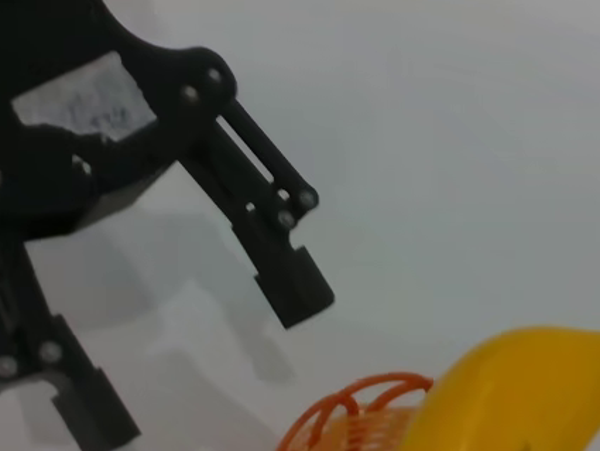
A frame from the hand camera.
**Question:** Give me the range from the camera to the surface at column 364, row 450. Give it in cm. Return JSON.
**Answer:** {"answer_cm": 26.6}

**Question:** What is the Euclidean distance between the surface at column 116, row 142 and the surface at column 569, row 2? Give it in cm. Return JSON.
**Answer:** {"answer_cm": 41.1}

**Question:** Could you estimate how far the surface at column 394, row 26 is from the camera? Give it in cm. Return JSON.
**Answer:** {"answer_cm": 44.5}

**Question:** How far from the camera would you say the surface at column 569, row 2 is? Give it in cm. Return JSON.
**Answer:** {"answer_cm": 52.0}

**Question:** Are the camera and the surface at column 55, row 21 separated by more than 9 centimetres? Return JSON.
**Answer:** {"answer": true}

